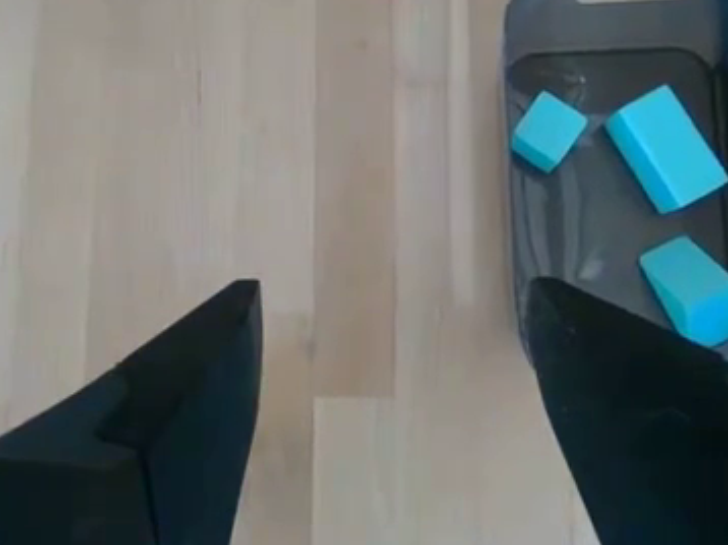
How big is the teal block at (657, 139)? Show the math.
Physical span ≈ 6.1 cm
Edges: (632, 101), (696, 198)
Span in pixels = √((696 - 632)² + (198 - 101)²) = 116 px
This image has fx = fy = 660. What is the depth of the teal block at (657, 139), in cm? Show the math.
Depth = focal length × physical span / span in pixels = 660 × 6.1 / 116 = 34.7 cm
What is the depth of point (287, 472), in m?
0.378
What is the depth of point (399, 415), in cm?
37.7
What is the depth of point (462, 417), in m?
0.373
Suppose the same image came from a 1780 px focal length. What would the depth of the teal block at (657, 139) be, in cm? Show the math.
Depth = focal length × physical span / span in pixels = 1780 × 6.1 / 116 = 93.6 cm
